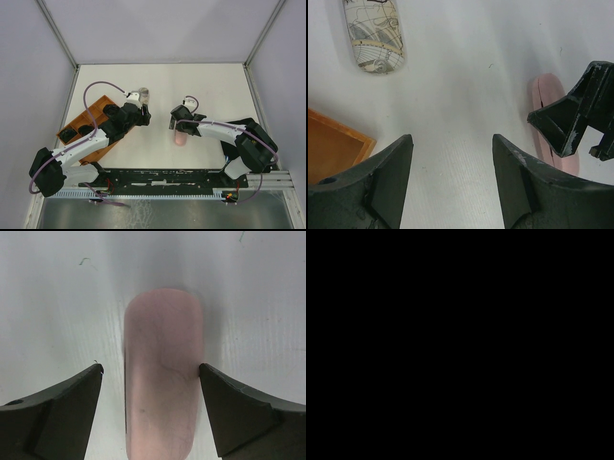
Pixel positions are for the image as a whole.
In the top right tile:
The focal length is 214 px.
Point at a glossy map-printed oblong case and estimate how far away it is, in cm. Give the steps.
Location: (372, 28)
Edges: (348, 30), (399, 21)
Size in pixels = sqrt((399 - 348)^2 + (30 - 21)^2) = 52 px
True size: about 6.2 cm
Depth = focal length * true size / size in pixels = 214 * 6.2 / 52 = 25.5 cm
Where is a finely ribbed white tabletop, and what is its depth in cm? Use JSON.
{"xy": [457, 63], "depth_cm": 30.9}
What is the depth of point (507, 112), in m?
0.317
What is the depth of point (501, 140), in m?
0.127
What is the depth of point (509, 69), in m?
0.329
